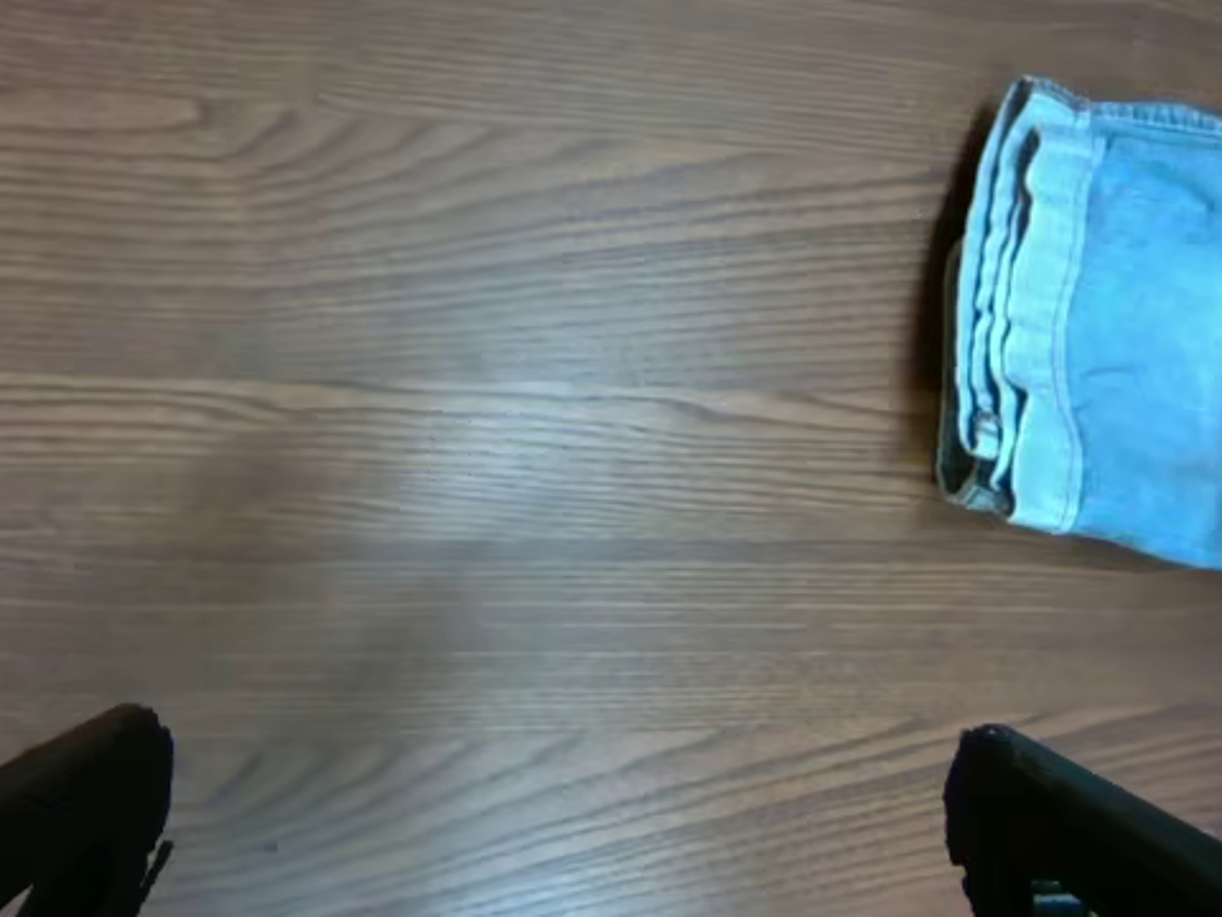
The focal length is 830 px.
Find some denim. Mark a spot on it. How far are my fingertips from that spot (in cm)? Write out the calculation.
Where the fingertips would meet: at (558, 753), depth ≈ 9.5 cm
Denim: at (1159, 416), depth ≈ 40.9 cm
Ahead = object depth - fingertip depth = 40.9 - 9.5 = 31.4 cm
Right of the fingertips ≈ 29.7 cm
Down from the fingertips ≈ -5.6 cm
Straight-line distance = √(ahead² + right² + down²) = √(31.4² + 29.7² + (-5.6)²) = 43.6 cm
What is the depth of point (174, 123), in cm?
35.8
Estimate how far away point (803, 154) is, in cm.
41.3
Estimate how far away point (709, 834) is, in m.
0.40
